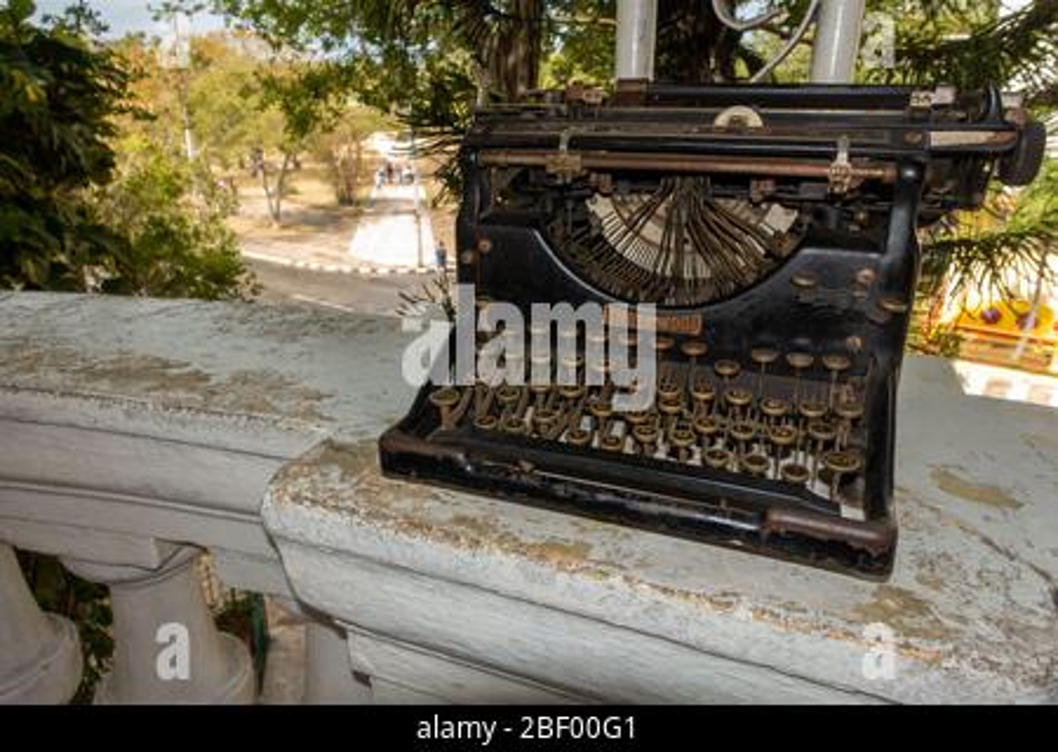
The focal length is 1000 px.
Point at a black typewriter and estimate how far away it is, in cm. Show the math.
Location: (725, 299)
Endpoints: (386, 473), (1016, 102)
Size in pixels = sqrt((1016 - 386)**2 + (473 - 102)**2) = 731 px
Actual size ~ 43.0 cm
Distance = focal length * actual size / size in pixels = 1000 * 43.0 / 731 = 58.8 cm
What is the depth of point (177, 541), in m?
0.598
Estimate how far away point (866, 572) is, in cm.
47.0
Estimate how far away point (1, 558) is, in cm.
64.2
